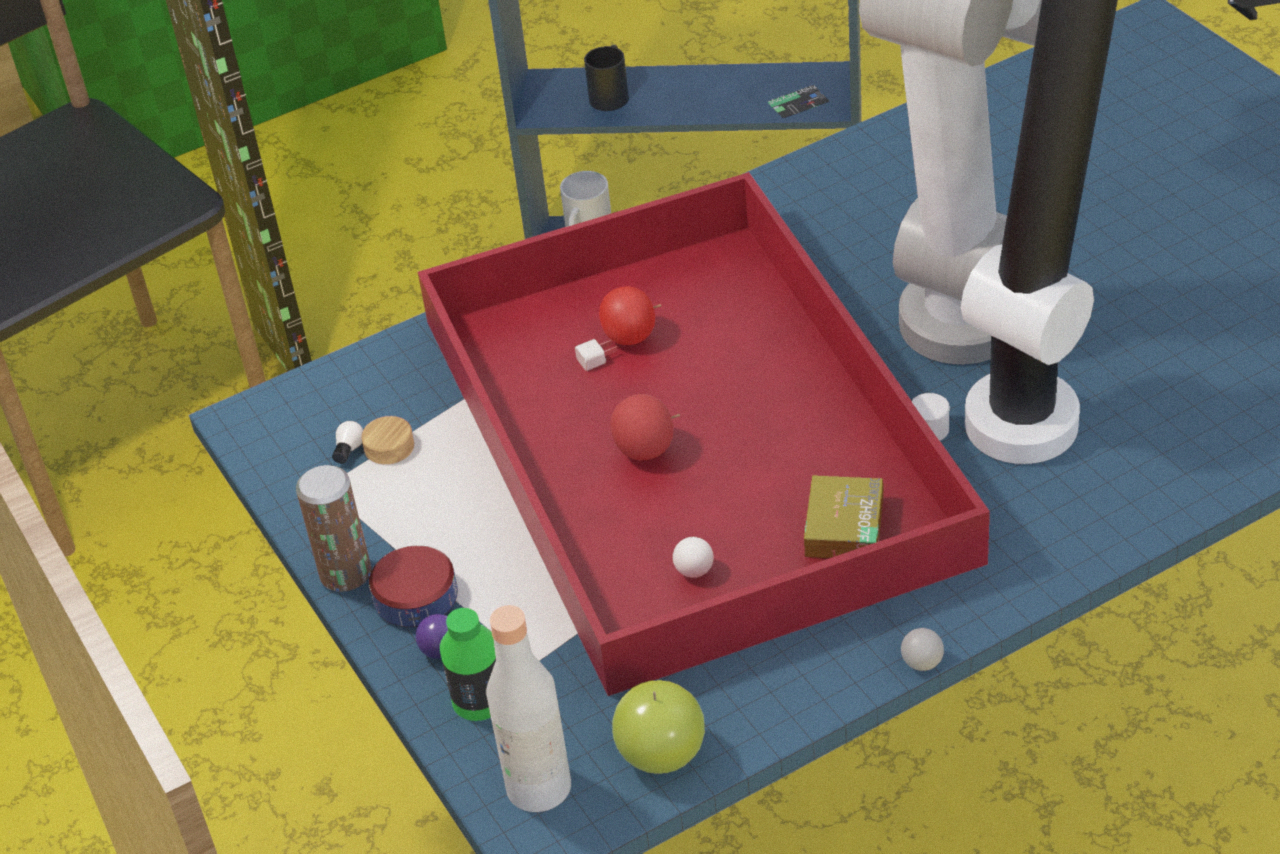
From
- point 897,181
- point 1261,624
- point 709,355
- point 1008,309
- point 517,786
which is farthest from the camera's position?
point 1261,624

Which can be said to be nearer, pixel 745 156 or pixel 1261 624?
pixel 1261 624

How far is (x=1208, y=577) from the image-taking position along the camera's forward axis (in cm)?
322.5

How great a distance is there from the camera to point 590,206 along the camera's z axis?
379.9cm

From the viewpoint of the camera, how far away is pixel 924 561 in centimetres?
216.0

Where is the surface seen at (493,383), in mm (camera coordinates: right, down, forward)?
(-161, -48, 2448)

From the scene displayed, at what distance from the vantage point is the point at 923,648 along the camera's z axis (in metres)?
2.08

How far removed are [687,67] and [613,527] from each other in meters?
1.58

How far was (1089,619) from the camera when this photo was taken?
3186mm

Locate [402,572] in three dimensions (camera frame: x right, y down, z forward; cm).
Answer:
(-23.5, 14.4, 220.8)

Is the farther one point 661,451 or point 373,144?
point 373,144

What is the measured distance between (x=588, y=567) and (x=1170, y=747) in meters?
1.13

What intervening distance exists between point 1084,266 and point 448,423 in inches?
28.94

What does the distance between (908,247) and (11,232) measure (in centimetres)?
153.6

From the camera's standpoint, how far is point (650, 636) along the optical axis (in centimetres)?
208.5

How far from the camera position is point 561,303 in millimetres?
2537

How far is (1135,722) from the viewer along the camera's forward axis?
3047 mm
